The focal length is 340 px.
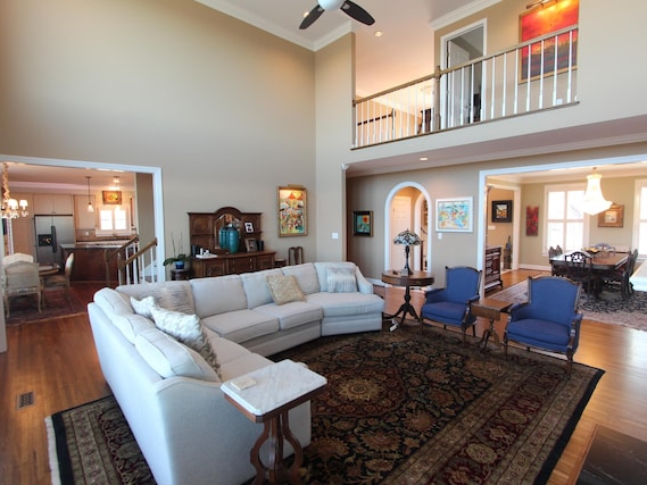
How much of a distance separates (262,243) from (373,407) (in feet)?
13.7

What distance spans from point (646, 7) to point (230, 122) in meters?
5.49

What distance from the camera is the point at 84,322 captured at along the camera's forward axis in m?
5.25

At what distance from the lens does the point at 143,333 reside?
7.07 feet

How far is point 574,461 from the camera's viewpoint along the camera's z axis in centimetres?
211

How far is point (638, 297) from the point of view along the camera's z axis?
6237 millimetres

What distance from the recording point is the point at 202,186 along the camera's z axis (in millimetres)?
5702

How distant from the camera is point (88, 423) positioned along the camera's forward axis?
2.68m

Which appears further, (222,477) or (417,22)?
(417,22)

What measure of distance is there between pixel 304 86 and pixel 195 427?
6543mm

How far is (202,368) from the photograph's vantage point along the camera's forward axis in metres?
1.92

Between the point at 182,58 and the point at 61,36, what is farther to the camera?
the point at 182,58

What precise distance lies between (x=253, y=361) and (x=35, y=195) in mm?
11149

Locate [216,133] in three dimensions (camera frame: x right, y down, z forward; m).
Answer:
(-1.80, -1.85, 5.80)

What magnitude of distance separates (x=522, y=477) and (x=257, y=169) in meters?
5.71

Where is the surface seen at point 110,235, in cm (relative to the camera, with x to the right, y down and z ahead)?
(-701, -23, 1150)

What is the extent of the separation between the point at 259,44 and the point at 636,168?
8.86 metres

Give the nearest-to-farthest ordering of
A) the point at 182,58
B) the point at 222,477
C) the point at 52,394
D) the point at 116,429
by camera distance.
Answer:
the point at 222,477 < the point at 116,429 < the point at 52,394 < the point at 182,58

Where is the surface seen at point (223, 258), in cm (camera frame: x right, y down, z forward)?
(-162, 26, 557)

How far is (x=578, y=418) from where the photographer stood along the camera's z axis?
2.56m

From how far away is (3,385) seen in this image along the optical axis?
3.32 m

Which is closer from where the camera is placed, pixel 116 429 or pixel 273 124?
pixel 116 429

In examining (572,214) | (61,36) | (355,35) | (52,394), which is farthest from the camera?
(572,214)
